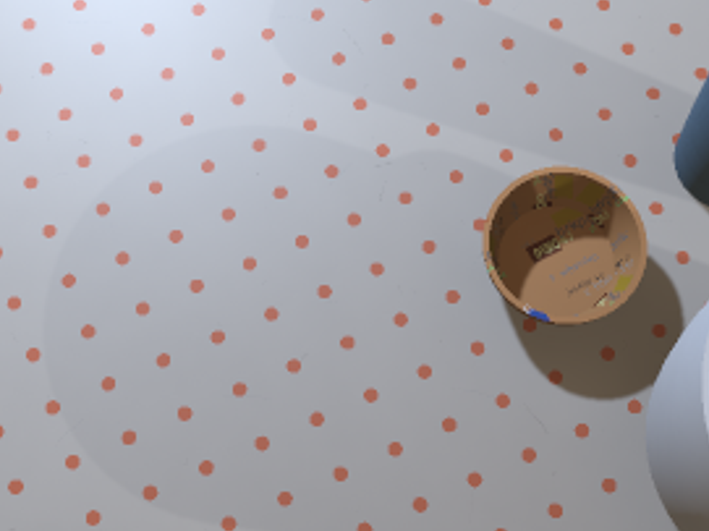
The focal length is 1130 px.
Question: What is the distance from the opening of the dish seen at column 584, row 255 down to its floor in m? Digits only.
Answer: 0.027

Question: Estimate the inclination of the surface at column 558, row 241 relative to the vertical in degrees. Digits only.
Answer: 90

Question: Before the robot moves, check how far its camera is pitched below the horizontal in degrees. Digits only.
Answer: 73

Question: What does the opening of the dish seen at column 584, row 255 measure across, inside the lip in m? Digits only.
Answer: 0.067

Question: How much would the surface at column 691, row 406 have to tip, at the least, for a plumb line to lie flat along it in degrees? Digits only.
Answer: 0

